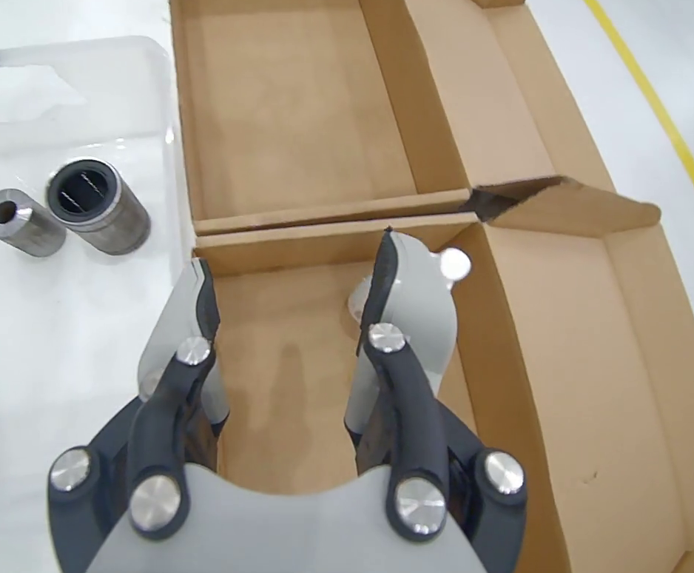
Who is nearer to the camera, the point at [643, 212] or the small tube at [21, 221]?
small tube at [21, 221]
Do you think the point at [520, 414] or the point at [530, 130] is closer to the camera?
point at [520, 414]
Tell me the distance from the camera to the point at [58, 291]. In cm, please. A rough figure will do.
26
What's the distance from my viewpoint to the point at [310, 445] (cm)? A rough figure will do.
28
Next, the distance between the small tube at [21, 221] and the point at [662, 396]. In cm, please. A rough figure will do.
58
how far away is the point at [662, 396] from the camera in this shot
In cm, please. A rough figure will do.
37
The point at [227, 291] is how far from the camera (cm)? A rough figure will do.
29
